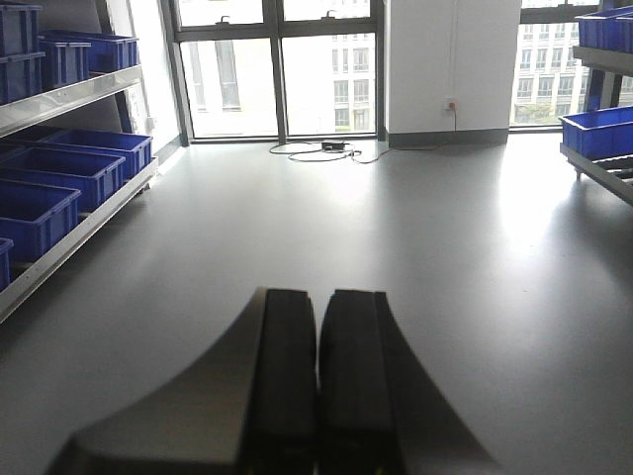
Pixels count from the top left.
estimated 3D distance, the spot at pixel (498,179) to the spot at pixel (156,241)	1.98m
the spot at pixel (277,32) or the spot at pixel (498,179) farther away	the spot at pixel (277,32)
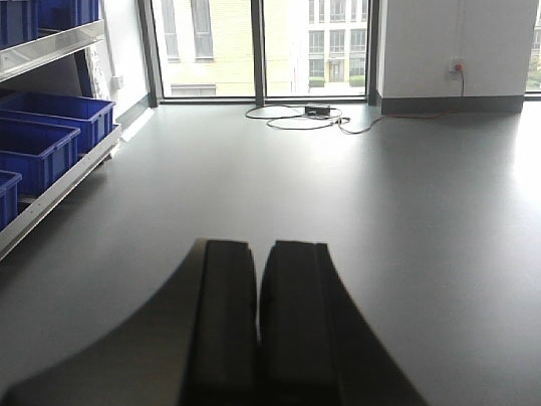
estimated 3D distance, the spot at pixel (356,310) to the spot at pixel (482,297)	1.62m
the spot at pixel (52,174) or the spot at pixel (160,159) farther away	the spot at pixel (160,159)
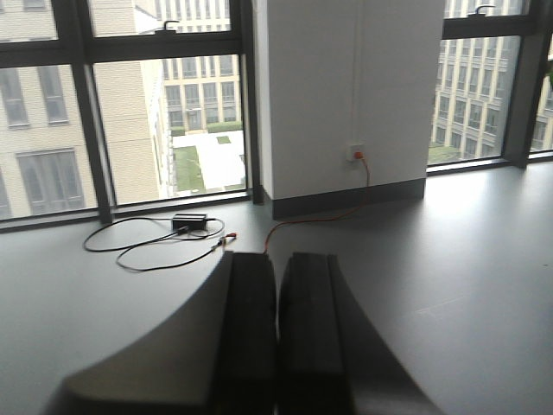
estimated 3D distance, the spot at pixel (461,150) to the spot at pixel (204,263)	1.91m
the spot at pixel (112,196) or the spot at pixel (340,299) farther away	the spot at pixel (112,196)
